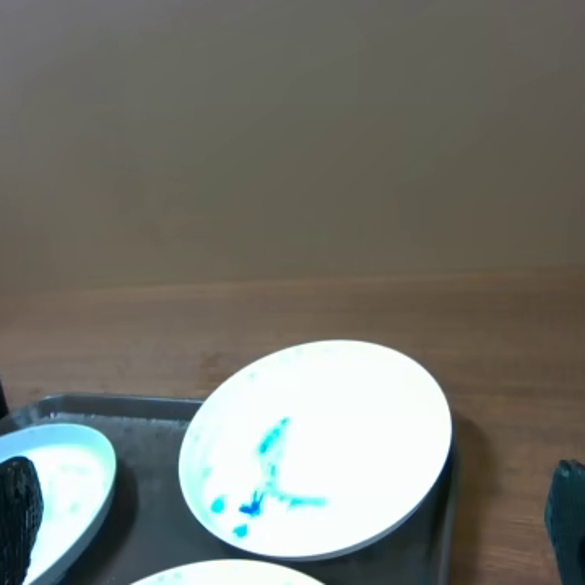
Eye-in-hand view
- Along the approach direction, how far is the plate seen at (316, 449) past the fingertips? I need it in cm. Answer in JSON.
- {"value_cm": 21.6}
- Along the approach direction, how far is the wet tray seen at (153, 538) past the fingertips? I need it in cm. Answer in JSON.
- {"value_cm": 16.7}
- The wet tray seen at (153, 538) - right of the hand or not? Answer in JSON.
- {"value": false}
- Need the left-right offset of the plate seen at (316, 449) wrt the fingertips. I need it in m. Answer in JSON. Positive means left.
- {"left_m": -0.014}
